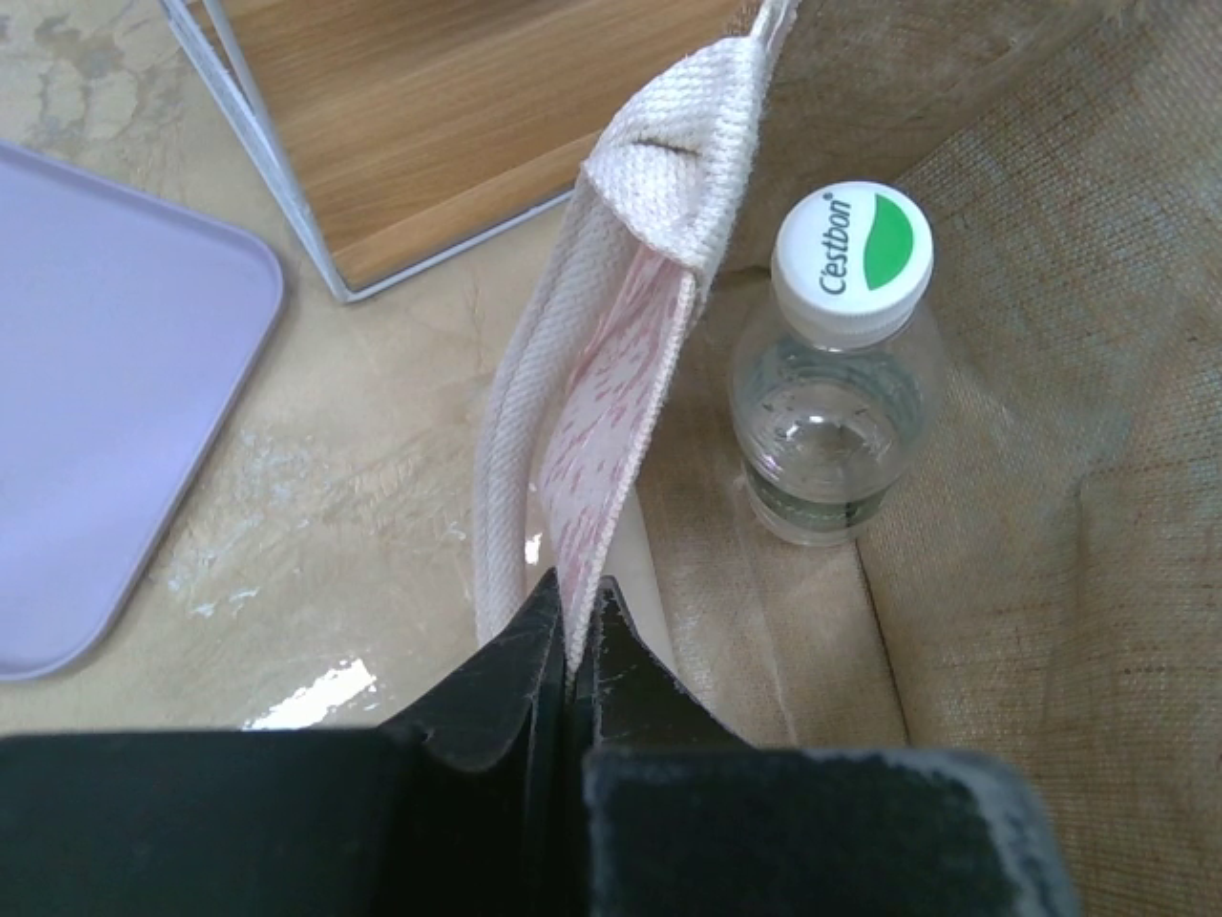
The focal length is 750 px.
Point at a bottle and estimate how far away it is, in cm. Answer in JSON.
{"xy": [854, 287], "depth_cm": 15.0}
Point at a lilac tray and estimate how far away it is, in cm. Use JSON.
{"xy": [138, 304], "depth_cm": 35.1}
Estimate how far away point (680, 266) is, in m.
0.10
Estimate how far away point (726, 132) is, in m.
0.10
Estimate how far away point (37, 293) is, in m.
0.35
